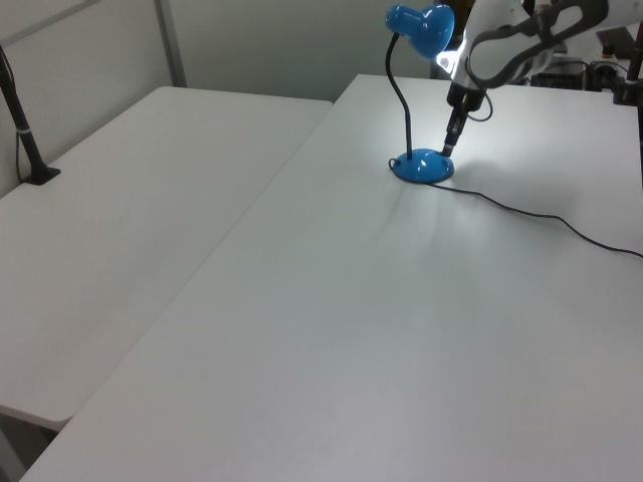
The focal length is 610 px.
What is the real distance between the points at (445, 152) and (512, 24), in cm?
31.5
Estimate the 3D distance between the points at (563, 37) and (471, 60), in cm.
16.3
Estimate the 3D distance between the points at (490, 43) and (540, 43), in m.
0.086
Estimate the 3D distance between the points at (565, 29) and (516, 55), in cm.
8.8
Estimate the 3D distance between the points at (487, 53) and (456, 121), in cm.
22.8
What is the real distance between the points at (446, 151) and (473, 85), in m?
0.176
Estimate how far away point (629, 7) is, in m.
0.943
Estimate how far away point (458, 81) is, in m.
1.240
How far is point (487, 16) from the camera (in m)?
1.146
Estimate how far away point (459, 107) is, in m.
1.271
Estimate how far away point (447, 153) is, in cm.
136.8
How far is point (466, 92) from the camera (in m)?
1.271
